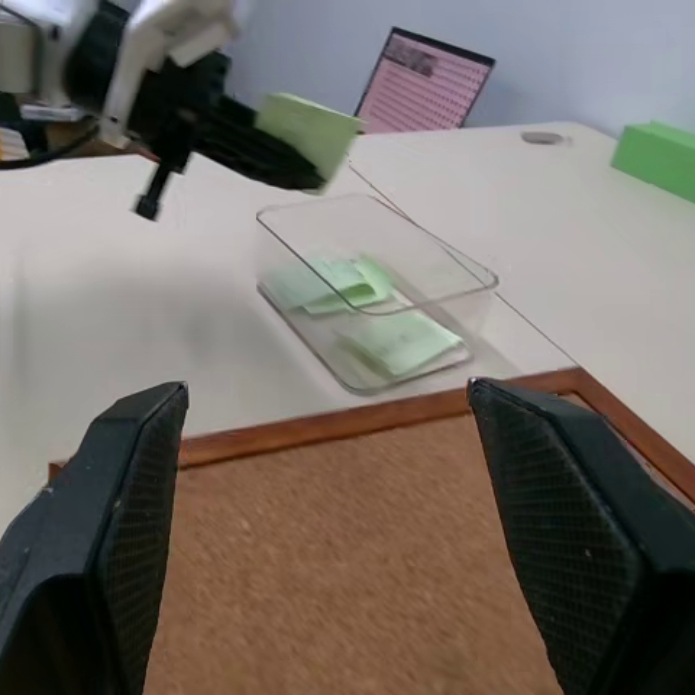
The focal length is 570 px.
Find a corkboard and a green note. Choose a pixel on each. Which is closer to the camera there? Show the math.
Corkboard: at (342, 568), depth ≈ 21.8 cm
Green note: at (323, 133), depth ≈ 29.0 cm
Comparison: 21.8 < 29.0
Closer: corkboard
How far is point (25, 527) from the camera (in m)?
0.062
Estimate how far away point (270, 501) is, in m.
0.242
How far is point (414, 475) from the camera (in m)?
0.256
